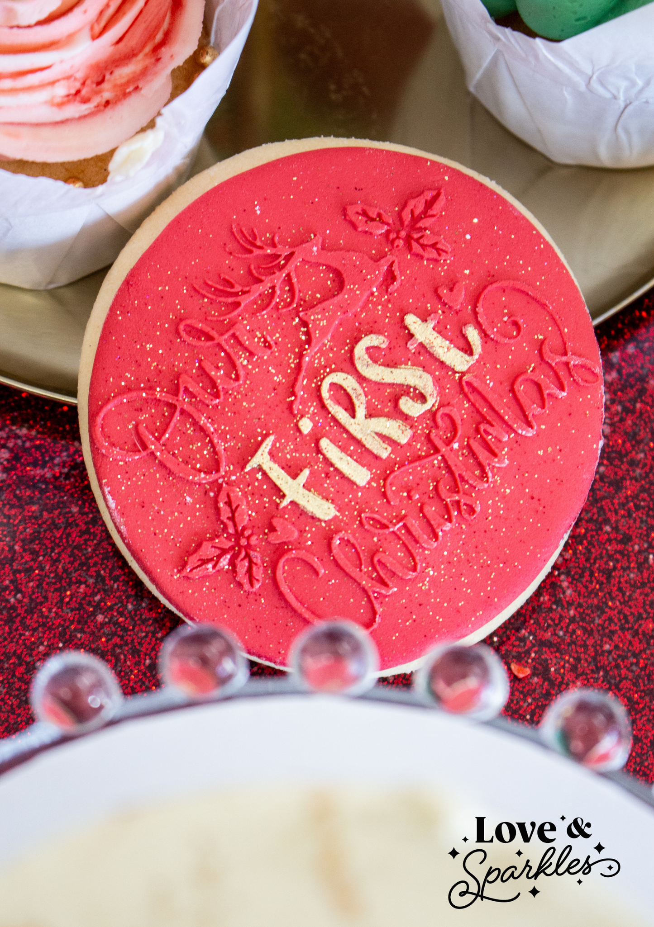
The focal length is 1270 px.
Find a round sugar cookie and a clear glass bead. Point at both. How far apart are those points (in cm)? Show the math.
Round sugar cookie: pixel (340, 399), depth ≈ 19.2 cm
Clear glass bead: pixel (465, 680), depth ≈ 13.3 cm
Gap across the image ≈ 3.5 cm
Depth gap = 19.2 − 13.3 = 5.9 cm
Total distance = √(gap across the image² + depth gap²) = √(3.5² + 5.9²) = 6.9 cm
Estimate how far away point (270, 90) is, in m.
0.24
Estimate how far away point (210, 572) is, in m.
0.19
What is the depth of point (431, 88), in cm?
24.1
